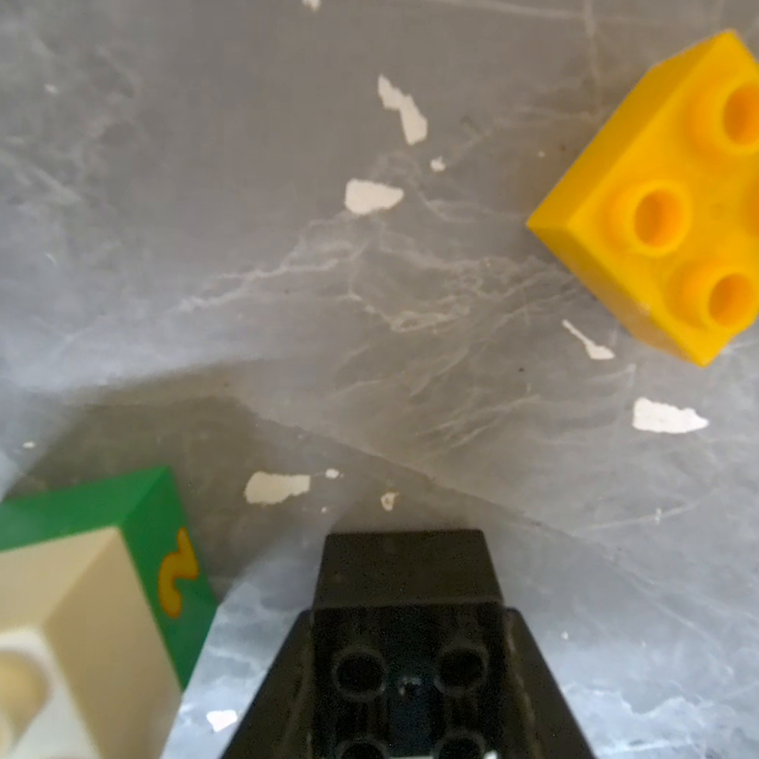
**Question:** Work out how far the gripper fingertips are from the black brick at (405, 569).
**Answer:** I'd put it at 17mm.

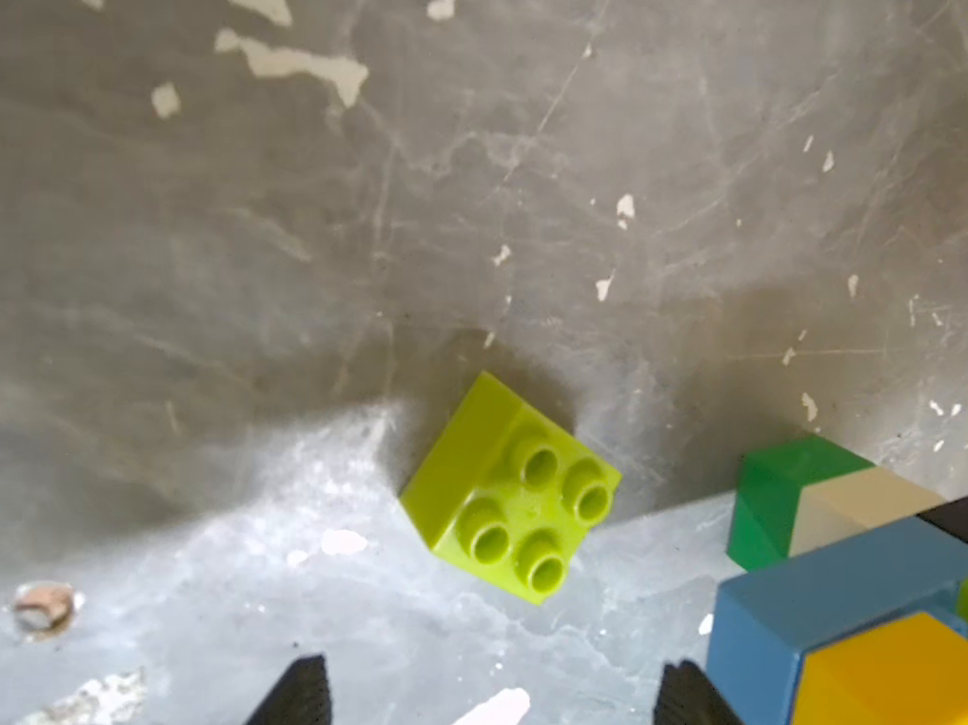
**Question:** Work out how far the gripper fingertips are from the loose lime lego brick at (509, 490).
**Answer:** I'd put it at 36mm.

